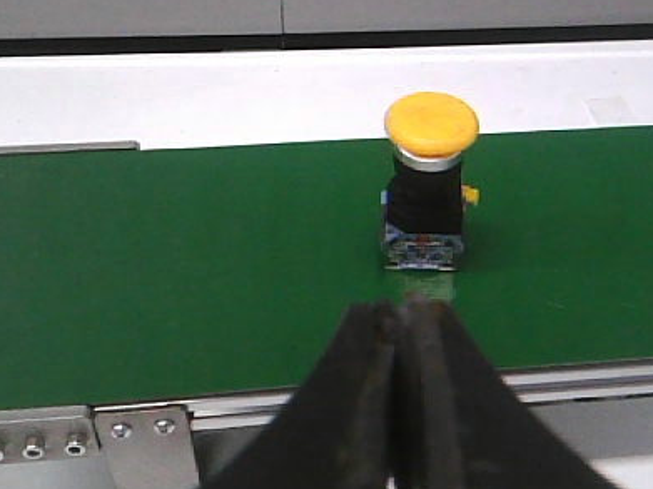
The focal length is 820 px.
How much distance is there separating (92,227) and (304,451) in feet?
1.059

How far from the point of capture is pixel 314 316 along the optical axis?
0.342 metres

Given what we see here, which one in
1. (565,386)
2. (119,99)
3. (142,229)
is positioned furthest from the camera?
(119,99)

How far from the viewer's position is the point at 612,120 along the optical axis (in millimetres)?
545

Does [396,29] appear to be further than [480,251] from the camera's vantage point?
Yes

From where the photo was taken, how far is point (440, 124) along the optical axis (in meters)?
0.308

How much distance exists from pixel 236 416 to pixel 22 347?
0.287 feet

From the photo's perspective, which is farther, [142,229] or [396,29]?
[396,29]

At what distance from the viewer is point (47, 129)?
538mm

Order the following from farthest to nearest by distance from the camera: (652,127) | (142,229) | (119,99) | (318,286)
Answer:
(119,99), (652,127), (142,229), (318,286)

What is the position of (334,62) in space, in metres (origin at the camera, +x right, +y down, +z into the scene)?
(0.006, -0.133, 0.592)

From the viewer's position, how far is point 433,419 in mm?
84

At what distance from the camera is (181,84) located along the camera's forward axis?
574mm

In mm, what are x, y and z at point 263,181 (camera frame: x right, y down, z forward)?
(-31, -31, 403)

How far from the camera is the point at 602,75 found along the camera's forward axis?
581 mm

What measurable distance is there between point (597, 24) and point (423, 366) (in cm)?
58.2

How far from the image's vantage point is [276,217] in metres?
0.384

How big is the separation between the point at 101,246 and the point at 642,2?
0.444 m

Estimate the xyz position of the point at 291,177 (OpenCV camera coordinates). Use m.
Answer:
(-0.017, -0.033, 0.404)

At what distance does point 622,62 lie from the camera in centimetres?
59.3

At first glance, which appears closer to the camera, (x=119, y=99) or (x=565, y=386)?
(x=565, y=386)

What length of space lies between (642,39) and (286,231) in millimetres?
398

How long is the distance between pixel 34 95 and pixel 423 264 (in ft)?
1.096
